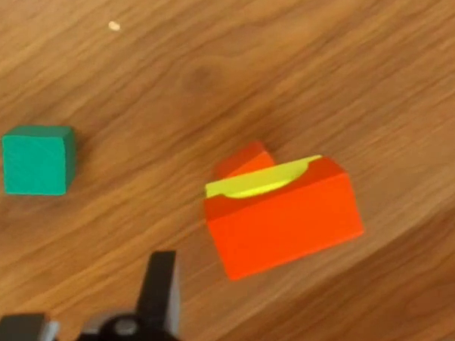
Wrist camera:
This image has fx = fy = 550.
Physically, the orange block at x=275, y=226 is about 0.059 metres in length.
